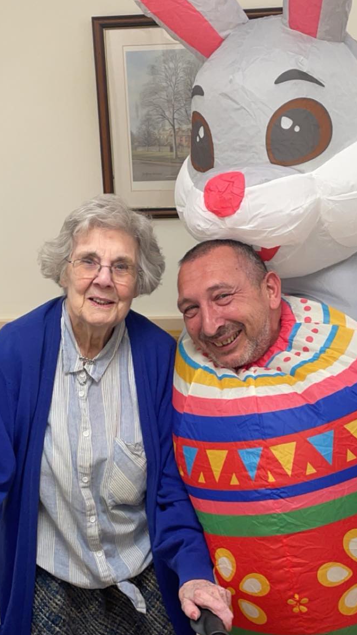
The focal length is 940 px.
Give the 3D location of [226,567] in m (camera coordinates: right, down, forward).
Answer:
(0.09, 0.45, 1.67)

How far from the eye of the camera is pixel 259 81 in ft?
5.80

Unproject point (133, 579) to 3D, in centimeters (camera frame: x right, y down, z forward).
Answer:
(-9, 52, 185)

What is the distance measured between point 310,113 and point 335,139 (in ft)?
0.22

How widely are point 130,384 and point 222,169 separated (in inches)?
17.8

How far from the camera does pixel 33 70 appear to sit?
2.57 metres

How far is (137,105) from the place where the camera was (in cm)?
251

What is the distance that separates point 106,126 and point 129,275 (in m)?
0.85

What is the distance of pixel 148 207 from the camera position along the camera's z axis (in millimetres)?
2568

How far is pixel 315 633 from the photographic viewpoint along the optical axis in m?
1.65

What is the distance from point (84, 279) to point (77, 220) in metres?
0.13

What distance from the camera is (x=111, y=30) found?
250cm

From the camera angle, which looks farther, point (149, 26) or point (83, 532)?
point (149, 26)

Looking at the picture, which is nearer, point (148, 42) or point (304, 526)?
point (304, 526)

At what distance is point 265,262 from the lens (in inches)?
71.0

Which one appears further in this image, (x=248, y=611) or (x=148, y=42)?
(x=148, y=42)

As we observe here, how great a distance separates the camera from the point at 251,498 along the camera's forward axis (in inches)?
63.4

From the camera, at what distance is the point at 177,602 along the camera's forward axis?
183 centimetres

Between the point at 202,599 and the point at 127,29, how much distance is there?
5.05ft

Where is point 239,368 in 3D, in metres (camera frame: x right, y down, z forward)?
(0.11, 0.09, 1.70)

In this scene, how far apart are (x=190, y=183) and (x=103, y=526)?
69cm
